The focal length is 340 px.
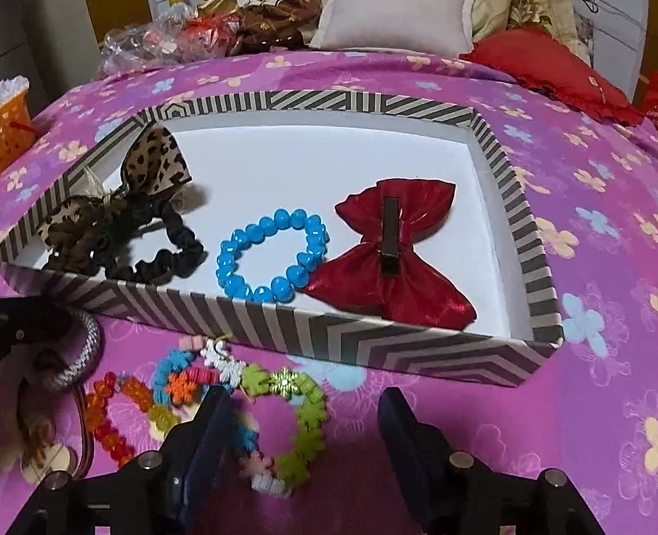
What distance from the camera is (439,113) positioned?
25.2 cm

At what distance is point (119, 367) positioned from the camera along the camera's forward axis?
13.1cm

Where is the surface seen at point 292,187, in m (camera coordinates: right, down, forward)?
(-0.024, -0.053, 0.218)

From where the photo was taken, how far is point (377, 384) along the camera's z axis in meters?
0.128

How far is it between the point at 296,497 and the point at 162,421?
6.1 cm

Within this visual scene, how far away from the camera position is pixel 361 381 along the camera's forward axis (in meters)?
0.128

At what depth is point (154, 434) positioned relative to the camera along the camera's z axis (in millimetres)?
111

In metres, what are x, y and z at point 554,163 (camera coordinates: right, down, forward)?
(0.223, -0.109, 0.266)

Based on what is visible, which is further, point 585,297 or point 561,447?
point 585,297

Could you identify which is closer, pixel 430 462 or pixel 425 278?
pixel 430 462

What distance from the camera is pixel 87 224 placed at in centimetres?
18.6

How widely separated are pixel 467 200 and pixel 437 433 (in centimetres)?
16.7

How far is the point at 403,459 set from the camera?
0.082m

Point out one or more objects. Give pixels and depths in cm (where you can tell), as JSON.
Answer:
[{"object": "red cushion", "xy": [550, 66]}, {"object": "flower bead bracelet", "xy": [295, 414]}, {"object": "red bow clip", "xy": [393, 251], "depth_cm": 14.8}, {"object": "orange bead bracelet", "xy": [116, 414]}, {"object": "grey-white braided hair band", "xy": [84, 358]}, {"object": "blue bead bracelet", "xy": [274, 256]}]

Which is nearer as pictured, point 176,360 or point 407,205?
point 176,360

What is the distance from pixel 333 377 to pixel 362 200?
0.336 feet

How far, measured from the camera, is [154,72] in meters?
0.645

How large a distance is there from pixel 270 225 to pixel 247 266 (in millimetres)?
28
